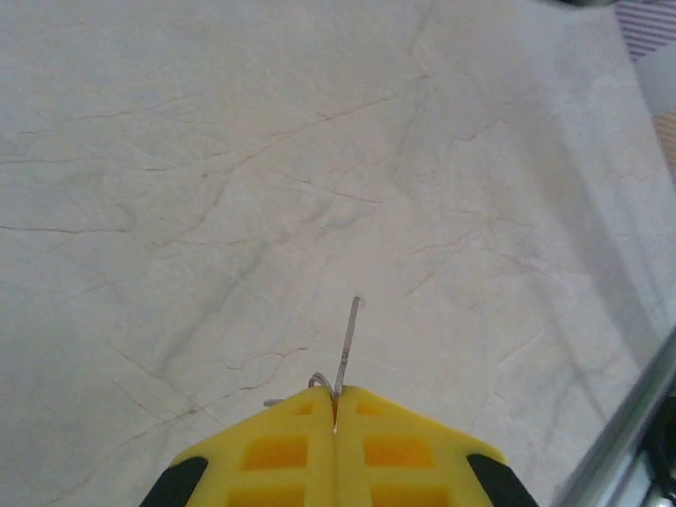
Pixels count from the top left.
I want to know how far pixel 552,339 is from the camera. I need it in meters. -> 0.293 m, roughly.
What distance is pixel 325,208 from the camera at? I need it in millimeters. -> About 198 mm from the camera.
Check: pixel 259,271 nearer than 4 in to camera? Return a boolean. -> false
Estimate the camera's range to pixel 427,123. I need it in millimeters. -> Estimated at 258 mm.
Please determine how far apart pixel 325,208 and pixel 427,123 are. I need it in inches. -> About 4.2 in apart.
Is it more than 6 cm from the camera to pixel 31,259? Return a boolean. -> true
